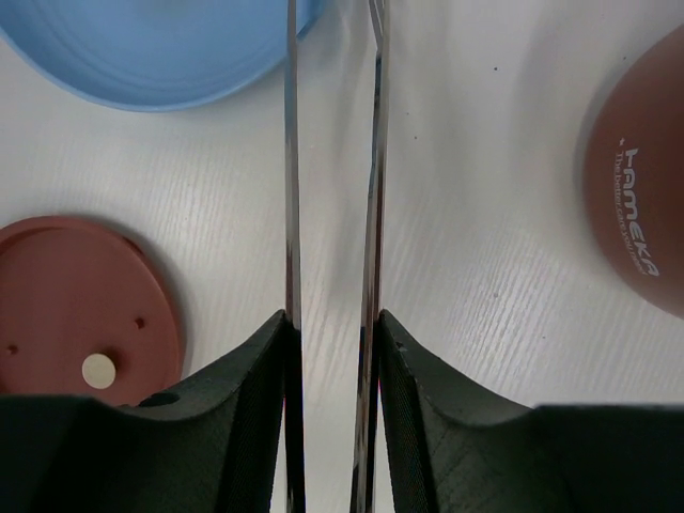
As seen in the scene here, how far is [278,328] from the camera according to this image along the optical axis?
12.3cm

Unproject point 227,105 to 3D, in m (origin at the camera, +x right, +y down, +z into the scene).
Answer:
(-0.061, -0.082, 0.222)

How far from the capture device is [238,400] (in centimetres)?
7.4

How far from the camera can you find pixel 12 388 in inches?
10.05

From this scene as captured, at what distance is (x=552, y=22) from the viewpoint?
0.200 metres

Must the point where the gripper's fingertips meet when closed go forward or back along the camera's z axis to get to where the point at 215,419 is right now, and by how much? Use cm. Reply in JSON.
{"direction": "back", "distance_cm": 8.9}

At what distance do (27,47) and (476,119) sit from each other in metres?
0.224

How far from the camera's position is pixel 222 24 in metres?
0.212

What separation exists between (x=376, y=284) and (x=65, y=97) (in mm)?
201

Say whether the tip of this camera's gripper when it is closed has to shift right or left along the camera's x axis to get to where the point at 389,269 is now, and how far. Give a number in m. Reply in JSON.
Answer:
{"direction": "right", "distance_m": 0.029}

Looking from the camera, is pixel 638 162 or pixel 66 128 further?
pixel 66 128

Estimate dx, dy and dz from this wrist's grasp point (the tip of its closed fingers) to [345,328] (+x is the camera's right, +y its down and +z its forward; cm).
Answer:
(0.6, 1.8, 8.2)

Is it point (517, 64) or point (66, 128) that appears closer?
point (517, 64)

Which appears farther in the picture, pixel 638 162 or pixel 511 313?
pixel 511 313

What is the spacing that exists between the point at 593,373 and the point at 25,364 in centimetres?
32.8

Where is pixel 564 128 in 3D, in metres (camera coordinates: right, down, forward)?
(0.110, -0.065, 0.205)

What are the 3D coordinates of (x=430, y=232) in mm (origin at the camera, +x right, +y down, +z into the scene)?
(46, -14, 219)

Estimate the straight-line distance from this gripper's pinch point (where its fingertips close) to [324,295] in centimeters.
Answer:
8.1

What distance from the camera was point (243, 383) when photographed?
8.3 cm

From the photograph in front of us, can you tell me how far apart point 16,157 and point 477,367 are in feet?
0.937

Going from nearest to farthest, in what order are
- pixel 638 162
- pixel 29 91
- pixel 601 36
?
1. pixel 638 162
2. pixel 601 36
3. pixel 29 91

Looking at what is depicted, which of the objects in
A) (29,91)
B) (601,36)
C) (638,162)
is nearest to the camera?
(638,162)

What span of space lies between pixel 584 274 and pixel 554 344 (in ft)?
0.131

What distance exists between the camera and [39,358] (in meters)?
0.251

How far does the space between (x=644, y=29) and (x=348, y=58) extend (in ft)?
0.462

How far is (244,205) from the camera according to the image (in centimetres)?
22.8

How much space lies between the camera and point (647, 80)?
153mm
